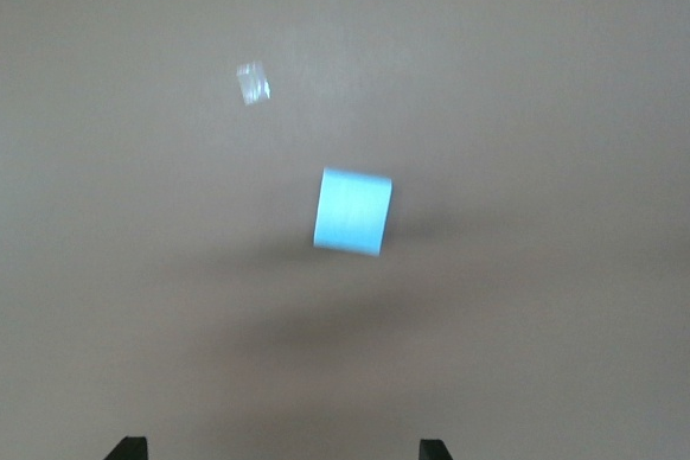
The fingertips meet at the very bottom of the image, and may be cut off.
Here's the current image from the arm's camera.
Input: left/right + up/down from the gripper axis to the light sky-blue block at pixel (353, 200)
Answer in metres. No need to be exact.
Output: You'd move 0.05 metres right and 0.11 metres up.
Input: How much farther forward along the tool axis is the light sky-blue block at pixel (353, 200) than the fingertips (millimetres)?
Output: 261 millimetres more.
